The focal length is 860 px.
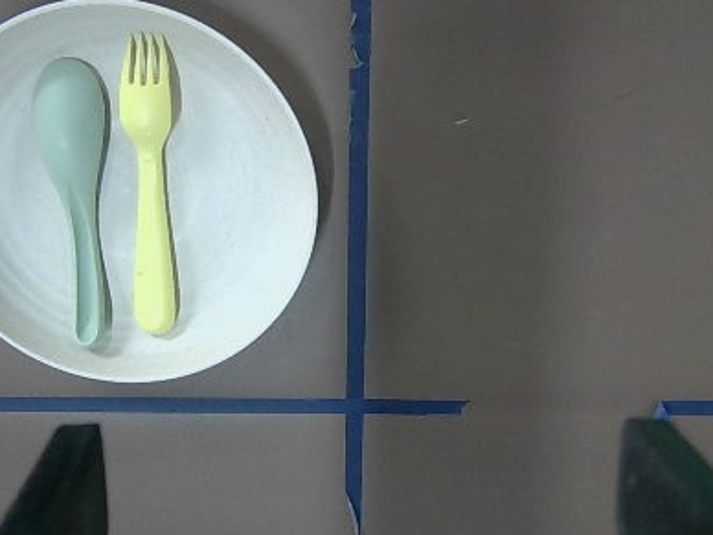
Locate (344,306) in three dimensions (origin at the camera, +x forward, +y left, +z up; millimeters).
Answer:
(467, 7, -21)

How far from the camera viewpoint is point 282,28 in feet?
1.35

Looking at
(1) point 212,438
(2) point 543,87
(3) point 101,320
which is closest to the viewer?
(2) point 543,87

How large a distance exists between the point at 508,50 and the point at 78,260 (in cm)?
24.3

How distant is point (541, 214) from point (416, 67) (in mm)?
100

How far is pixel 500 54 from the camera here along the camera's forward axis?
1.366 ft

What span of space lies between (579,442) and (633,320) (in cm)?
7.9

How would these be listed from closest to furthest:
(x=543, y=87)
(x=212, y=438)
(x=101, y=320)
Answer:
(x=543, y=87) → (x=101, y=320) → (x=212, y=438)

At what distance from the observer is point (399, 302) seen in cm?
46.6

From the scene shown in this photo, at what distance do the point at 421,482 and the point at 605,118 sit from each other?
9.04 inches

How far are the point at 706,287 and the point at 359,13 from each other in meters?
0.23

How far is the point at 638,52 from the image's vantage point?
1.369 feet

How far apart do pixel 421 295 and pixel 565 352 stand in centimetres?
8.5

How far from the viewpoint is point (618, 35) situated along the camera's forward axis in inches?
16.30

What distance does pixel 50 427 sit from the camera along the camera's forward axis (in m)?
0.49

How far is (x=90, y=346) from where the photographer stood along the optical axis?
45.7cm

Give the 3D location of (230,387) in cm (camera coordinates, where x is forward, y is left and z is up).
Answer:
(48.5, 7.1, -6.7)

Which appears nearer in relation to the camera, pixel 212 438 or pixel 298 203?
pixel 298 203

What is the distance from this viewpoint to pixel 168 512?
516 mm

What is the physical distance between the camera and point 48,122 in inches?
16.13

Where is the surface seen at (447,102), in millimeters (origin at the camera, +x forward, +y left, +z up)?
(425, -45, 82)

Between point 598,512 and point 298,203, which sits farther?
point 598,512
